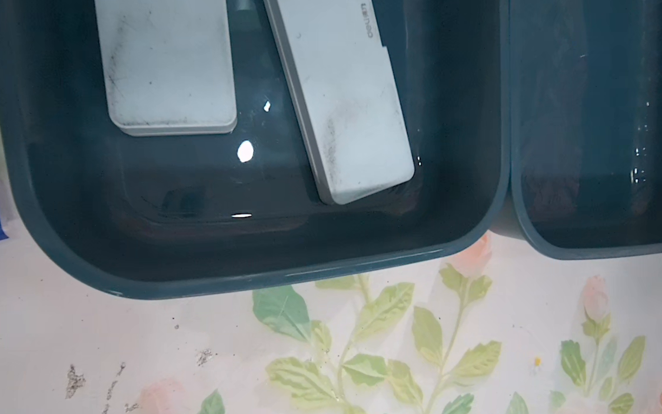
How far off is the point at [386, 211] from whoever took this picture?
0.283 meters

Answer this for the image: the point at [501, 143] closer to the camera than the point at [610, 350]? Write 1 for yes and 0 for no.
1

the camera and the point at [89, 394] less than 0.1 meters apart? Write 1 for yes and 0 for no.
0

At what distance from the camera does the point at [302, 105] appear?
0.247 meters

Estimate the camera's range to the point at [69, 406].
0.223 meters

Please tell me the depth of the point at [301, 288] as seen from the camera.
0.266 meters

